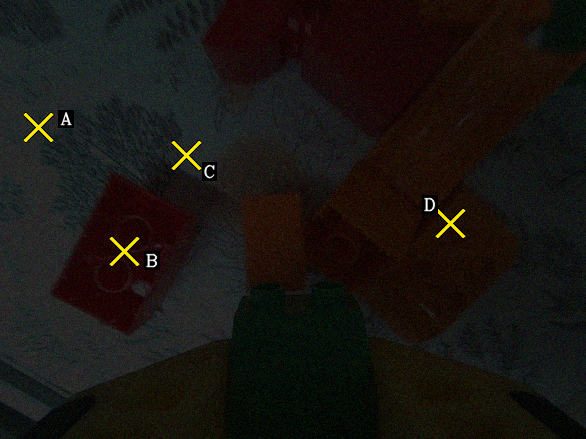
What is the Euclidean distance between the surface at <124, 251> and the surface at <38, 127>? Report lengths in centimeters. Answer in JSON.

{"answer_cm": 6.6}

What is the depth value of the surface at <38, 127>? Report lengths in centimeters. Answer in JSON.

{"answer_cm": 14.3}

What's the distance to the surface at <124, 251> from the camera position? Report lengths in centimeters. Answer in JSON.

{"answer_cm": 12.9}

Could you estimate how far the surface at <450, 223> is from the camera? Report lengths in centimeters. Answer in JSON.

{"answer_cm": 12.8}

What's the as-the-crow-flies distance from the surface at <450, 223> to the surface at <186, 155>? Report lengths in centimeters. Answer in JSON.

{"answer_cm": 10.5}

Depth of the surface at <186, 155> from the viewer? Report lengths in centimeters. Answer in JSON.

{"answer_cm": 14.4}

